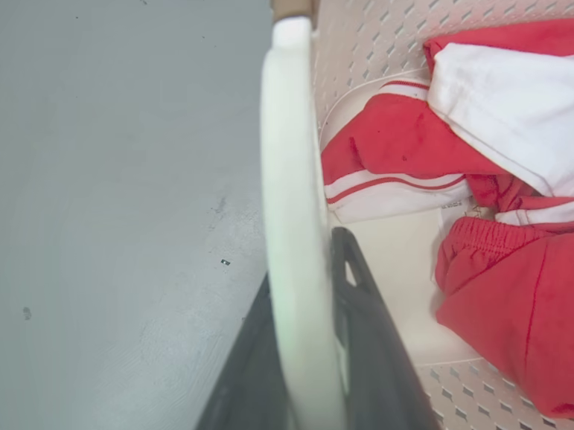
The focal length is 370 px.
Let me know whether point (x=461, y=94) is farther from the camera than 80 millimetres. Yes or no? Yes.
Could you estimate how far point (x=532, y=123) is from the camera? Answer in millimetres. Estimated at 194 millimetres.
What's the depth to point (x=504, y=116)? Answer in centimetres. Looks like 19.5 centimetres.
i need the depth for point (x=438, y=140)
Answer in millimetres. Looks like 210 millimetres.
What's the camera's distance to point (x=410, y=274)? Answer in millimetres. Around 252 millimetres.
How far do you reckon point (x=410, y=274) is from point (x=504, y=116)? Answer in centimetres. Approximately 12.0 centimetres.
